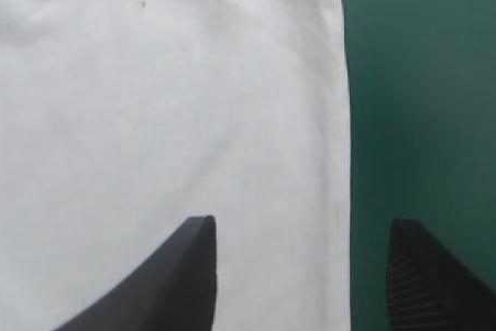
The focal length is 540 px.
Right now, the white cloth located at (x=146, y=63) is 14 cm from the gripper tips.
